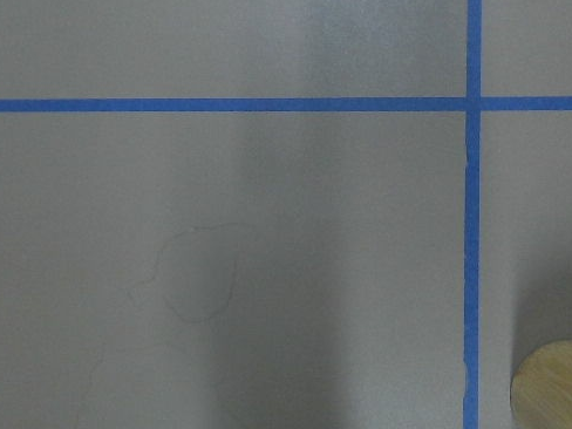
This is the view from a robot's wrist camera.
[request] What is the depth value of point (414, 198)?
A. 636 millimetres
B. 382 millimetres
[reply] B
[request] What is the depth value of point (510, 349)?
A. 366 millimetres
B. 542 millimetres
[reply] A
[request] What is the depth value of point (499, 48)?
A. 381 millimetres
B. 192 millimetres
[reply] A
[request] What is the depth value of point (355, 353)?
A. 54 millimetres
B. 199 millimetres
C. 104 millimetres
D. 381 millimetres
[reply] D
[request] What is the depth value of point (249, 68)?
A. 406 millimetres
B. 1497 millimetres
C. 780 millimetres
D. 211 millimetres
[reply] A
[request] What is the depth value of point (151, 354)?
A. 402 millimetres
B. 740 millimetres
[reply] A
